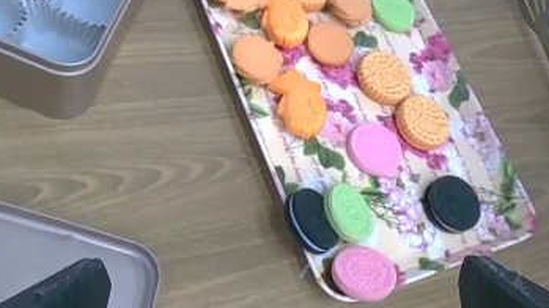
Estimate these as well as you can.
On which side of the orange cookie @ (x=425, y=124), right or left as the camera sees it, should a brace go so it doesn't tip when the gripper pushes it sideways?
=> Right
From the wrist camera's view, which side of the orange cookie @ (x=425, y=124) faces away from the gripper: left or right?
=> Right
